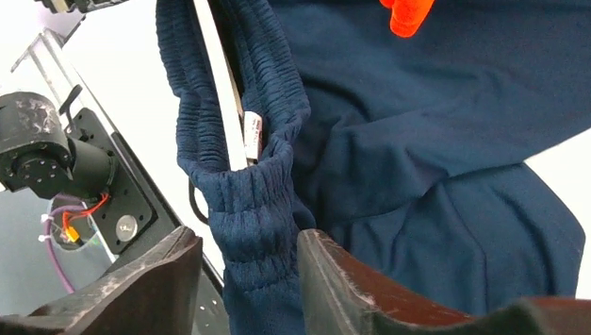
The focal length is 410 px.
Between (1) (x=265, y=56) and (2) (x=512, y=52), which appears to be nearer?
(1) (x=265, y=56)

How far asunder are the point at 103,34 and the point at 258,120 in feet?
1.436

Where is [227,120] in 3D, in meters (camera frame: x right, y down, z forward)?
(-0.037, -0.026, 0.220)

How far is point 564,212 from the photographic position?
0.301 metres

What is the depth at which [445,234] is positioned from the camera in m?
0.300

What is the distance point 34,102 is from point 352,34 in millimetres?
308

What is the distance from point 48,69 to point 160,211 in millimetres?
330

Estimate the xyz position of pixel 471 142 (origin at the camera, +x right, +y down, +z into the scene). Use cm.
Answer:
(13.2, -1.8, 32.1)

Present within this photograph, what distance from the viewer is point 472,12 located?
36.0 centimetres

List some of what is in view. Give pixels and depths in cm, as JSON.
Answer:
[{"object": "bunched navy waistband", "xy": [258, 206], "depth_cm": 19.6}]

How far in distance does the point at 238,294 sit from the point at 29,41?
23.60 inches

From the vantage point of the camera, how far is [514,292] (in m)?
0.295

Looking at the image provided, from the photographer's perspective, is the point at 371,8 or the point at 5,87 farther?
the point at 5,87

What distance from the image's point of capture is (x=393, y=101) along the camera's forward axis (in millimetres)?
357

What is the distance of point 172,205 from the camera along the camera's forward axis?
1.410 feet

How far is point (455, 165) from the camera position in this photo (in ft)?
1.028

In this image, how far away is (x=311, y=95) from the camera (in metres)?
0.386

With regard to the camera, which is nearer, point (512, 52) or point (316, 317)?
point (316, 317)
